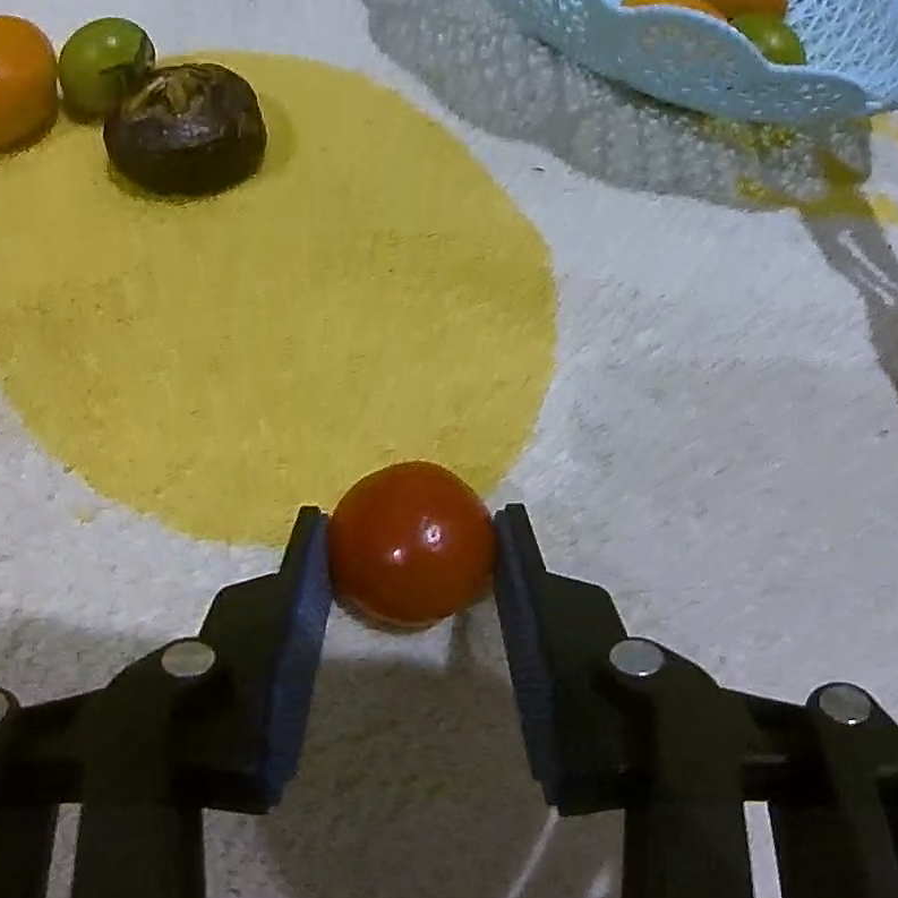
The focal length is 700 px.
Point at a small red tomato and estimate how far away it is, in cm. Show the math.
Pixel: (409, 533)
Opposite edges: (328, 544), (494, 544)
Span in pixels = 494 - 328 = 166 px
True span: about 2.8 cm
Depth = focal length * true span / span in pixels = 700 * 2.8 / 166 = 11.8 cm
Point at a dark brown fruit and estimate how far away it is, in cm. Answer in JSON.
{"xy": [189, 130], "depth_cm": 15.5}
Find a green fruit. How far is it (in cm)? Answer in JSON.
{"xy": [108, 58], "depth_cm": 16.3}
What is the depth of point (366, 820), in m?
0.10
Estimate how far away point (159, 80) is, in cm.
15.3
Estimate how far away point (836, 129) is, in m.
0.22
